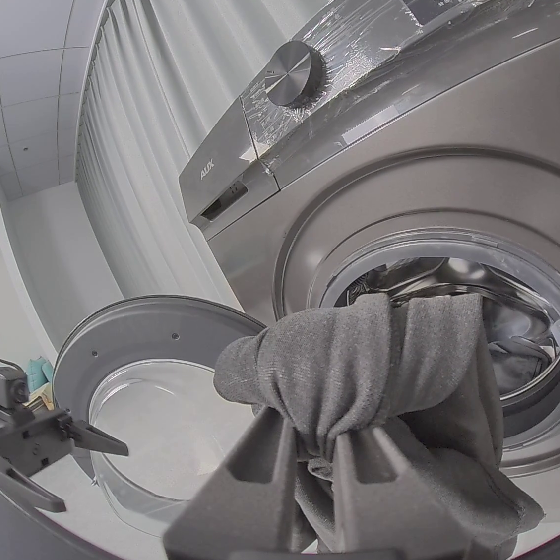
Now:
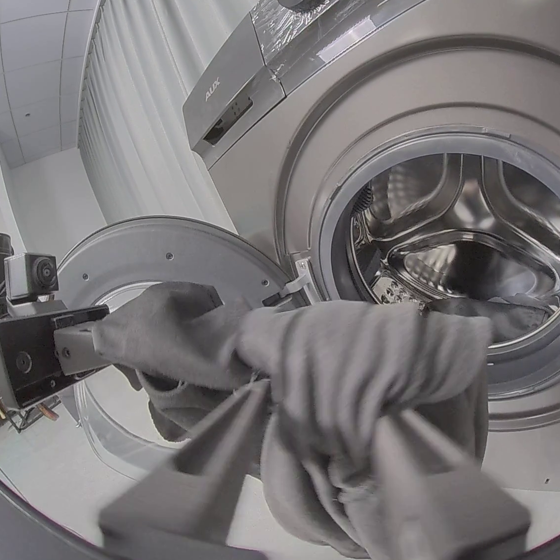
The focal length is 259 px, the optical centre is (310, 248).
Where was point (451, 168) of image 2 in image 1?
hidden
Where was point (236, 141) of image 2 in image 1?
[233, 222]
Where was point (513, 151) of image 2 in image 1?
[500, 257]
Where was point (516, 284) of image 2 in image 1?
[511, 327]
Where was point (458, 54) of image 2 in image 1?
[448, 162]
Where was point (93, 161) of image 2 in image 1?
[91, 199]
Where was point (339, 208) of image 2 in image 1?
[335, 294]
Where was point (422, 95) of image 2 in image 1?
[412, 200]
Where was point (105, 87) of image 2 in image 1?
[103, 128]
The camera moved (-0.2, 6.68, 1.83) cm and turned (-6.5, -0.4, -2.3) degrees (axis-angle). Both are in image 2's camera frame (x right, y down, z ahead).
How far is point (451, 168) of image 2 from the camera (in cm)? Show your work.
Same point in image 1: hidden, so can't triangulate
Estimated depth ≈ 44.9 cm
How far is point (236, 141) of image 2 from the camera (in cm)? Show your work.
Same point in image 1: (233, 222)
Lens distortion: too large to triangulate
Estimated depth ≈ 33.3 cm
